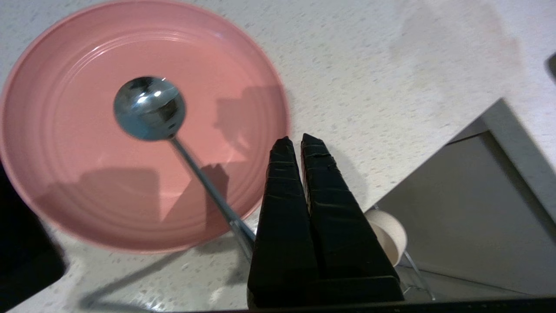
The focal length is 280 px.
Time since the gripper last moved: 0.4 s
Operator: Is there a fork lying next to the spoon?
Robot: No, there is no fork next to the spoon.
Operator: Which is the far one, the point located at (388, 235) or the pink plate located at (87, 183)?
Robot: point located at (388, 235)
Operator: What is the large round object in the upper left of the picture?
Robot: A pink plate.
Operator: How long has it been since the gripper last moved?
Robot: It has been 0.4 s since the gripper last moved.
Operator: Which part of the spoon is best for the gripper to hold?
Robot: Its long, thin handle.
